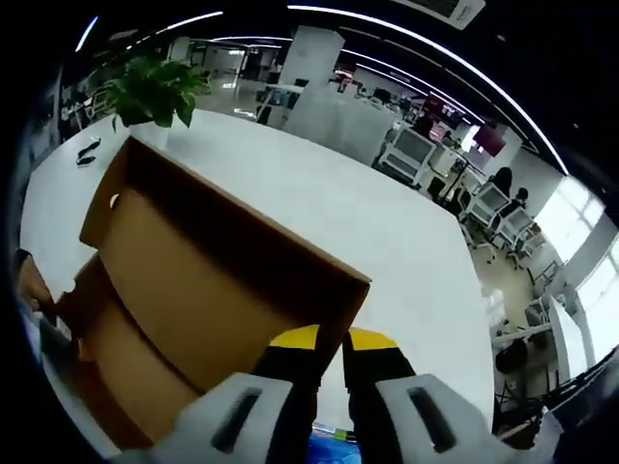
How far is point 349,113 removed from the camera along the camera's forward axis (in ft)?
2.706

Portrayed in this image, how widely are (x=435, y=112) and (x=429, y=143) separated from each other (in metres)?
1.137

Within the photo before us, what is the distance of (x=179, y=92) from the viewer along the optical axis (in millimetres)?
349

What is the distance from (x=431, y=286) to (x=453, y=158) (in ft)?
16.660

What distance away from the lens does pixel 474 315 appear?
0.414 meters

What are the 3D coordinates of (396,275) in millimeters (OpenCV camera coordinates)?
(158, 87, 424)

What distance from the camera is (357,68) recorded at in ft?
12.410

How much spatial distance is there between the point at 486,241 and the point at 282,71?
583.6cm

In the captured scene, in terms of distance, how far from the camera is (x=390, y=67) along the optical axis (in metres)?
3.587

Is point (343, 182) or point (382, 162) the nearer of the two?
point (343, 182)

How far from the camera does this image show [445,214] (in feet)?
2.579

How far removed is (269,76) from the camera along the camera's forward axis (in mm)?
3965

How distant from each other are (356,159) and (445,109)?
2605 mm

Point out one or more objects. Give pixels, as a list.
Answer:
- potted plant [153,87]
- raised lid [208,275]

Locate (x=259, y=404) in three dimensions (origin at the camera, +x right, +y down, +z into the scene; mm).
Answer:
(-20, 53, 45)

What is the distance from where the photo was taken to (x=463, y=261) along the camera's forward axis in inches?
22.52

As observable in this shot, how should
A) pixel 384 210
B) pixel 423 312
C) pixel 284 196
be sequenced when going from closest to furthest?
pixel 423 312 < pixel 284 196 < pixel 384 210

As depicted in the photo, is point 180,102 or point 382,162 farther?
point 382,162
